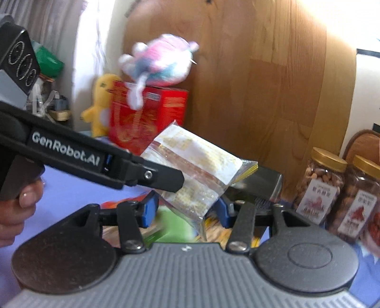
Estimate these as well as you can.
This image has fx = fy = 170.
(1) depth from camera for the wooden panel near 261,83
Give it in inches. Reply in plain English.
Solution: I'd estimate 14.3 inches.
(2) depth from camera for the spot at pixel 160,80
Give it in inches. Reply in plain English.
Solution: I'd estimate 15.4 inches.
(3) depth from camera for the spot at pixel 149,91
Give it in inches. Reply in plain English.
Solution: I'd estimate 15.6 inches.
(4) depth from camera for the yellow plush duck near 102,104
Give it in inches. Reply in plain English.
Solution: I'd estimate 20.3 inches.
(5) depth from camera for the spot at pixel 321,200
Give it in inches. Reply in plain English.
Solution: I'd estimate 10.1 inches.
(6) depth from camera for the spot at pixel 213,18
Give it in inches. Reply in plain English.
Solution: I'd estimate 14.7 inches.
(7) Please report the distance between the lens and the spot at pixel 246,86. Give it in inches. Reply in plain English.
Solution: 15.3 inches or so.
